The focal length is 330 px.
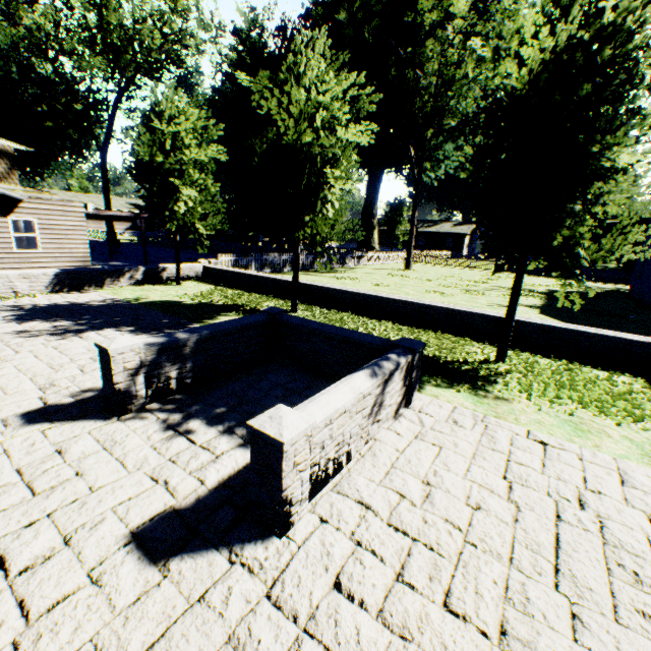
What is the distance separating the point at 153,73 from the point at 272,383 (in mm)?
38351

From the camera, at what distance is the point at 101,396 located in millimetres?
5203

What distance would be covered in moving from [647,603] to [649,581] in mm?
274

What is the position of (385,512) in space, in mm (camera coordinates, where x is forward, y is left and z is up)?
(3363, -615, -1929)

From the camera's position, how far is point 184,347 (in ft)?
17.5

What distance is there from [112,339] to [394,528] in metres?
4.30

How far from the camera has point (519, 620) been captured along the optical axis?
8.09 feet

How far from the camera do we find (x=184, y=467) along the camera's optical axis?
3.80m

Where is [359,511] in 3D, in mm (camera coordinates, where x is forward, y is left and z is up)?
(3355, -351, -1914)

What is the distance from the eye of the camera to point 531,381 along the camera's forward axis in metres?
6.75

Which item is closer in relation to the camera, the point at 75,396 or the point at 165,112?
the point at 75,396

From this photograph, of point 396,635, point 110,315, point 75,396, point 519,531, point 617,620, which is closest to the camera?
point 396,635

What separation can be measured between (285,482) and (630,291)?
30.5m

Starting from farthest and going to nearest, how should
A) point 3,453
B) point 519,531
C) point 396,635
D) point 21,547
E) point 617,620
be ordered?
point 3,453, point 519,531, point 21,547, point 617,620, point 396,635

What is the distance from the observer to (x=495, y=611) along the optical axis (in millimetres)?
2516

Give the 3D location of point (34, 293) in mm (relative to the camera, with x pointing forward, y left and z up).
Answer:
(11617, 10401, 1144)

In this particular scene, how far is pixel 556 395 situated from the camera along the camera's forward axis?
6211 millimetres

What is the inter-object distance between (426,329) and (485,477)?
6704 millimetres

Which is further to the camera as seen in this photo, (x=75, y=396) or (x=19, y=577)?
(x=75, y=396)

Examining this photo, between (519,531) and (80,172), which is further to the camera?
(80,172)

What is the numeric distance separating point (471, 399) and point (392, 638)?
433cm

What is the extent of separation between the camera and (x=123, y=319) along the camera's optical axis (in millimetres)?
9289

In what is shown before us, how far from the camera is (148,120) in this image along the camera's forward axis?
42.7 feet
